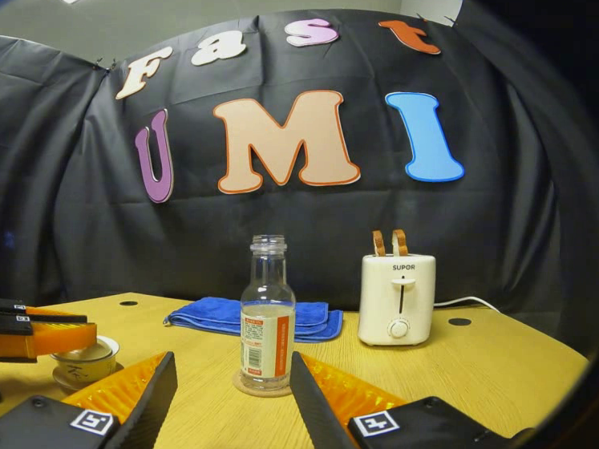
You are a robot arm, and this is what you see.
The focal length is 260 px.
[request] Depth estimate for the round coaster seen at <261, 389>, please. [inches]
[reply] 8.5 inches.
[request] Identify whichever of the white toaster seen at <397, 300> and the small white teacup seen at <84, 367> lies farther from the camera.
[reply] The white toaster.
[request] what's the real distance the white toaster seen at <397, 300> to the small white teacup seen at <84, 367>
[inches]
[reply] 15.7 inches.
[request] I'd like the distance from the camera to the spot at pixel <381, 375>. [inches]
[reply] 9.9 inches.
